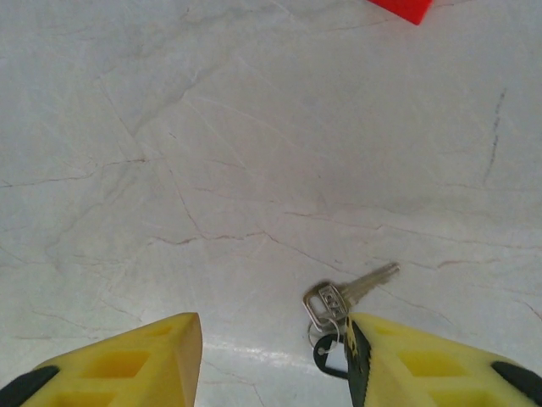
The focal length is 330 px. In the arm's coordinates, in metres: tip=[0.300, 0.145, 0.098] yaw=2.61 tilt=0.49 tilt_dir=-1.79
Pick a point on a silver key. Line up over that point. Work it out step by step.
Silver key: pixel (337, 297)
Where the gripper would land: (298, 270)
Offset right in the image ≈ 0.020 m
Offset up in the image ≈ -0.015 m
Image right, in the arm's axes = (cos(yaw), sin(yaw)) = (cos(2.61), sin(2.61)) = (-0.862, 0.507)
Image up, in the arm's axes = (-sin(yaw), cos(yaw)) = (-0.507, -0.862)
Move = offset right × image right + offset up × image up = 0.020 × (-0.862, 0.507) + (-0.015) × (-0.507, -0.862) = (-0.010, 0.023) m
Goal = tip + move = (0.300, 0.145) + (-0.010, 0.023) = (0.290, 0.168) m
Distance to move = √((-0.010)² + 0.023²) = 0.025 m
Lined up before moving (within 0.02 m)? 0.025 ≥ 0.02, so no
